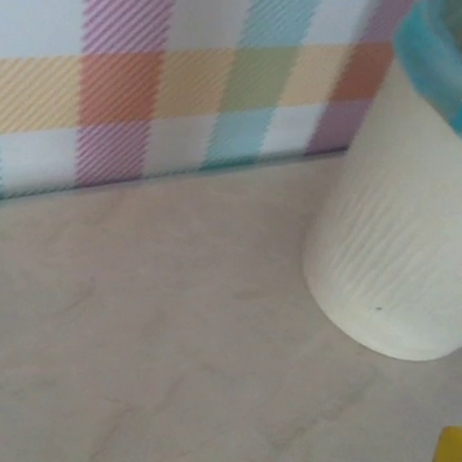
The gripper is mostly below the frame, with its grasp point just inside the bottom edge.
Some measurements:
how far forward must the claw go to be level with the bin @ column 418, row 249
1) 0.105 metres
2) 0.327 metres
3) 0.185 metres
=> 2) 0.327 metres
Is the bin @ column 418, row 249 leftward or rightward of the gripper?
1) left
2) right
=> 2) right
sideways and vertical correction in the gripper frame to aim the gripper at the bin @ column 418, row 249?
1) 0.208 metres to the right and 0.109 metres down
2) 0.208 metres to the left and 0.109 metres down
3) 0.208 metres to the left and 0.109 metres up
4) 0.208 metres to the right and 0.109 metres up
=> 1) 0.208 metres to the right and 0.109 metres down
